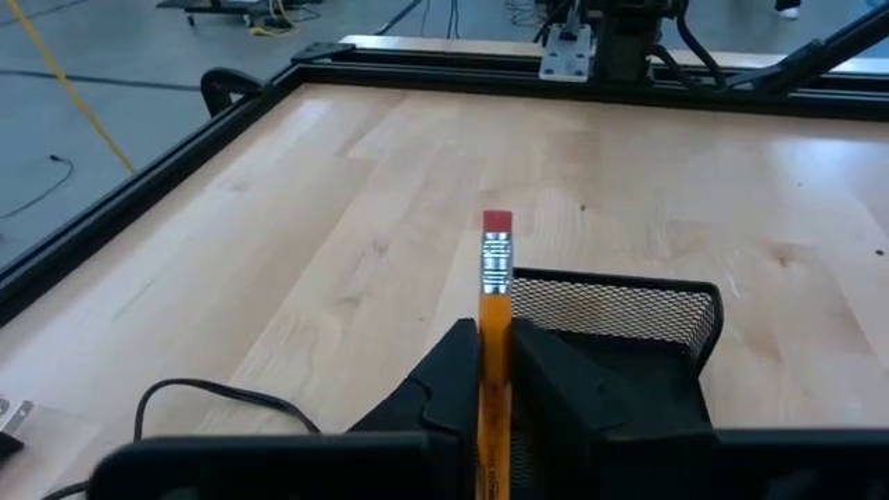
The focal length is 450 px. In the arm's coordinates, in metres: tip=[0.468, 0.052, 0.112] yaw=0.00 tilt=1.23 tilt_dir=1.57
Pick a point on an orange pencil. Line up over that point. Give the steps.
Orange pencil: pixel (496, 313)
Going straight down, the gripper lands at: (489, 333)
Error right in the picture ≈ 0.001 m
Error up in the picture ≈ -0.001 m
Picture right, in the arm's axes = (cos(yaw), sin(yaw)) = (cos(0.00), sin(0.00)) = (1.000, 0.000)
Picture up, in the arm's axes = (-sin(yaw), cos(yaw)) = (0.000, 1.000)
Move = error right × picture right + error up × picture up = 0.001 × (1.000, 0.000) + (-0.001) × (0.000, 1.000) = (0.001, -0.001) m
New position = tip + move = (0.468, 0.052) + (0.001, -0.001) = (0.469, 0.051) m
Length of the move = √(0.001² + (-0.001)²) = 0.001 m
Lined up already (within 0.02 m)? 0.001 < 0.02, so yes
